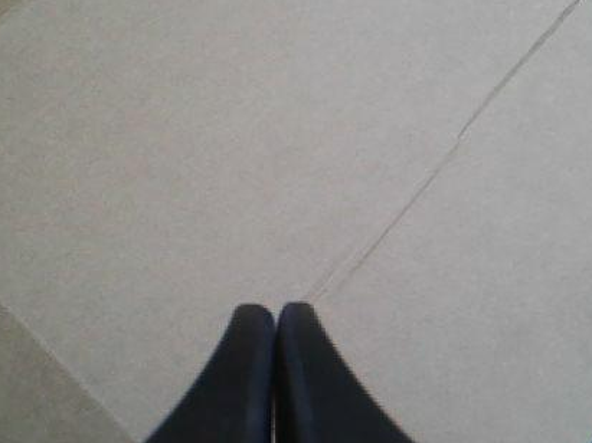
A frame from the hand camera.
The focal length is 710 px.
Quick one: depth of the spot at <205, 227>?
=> 0.274 m or so.
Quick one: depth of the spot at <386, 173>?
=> 0.285 m or so.
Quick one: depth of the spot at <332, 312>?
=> 0.263 m or so.
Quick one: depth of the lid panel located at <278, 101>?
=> 0.297 m or so.
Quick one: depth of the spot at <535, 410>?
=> 0.252 m or so.
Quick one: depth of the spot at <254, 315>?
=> 0.114 m or so.
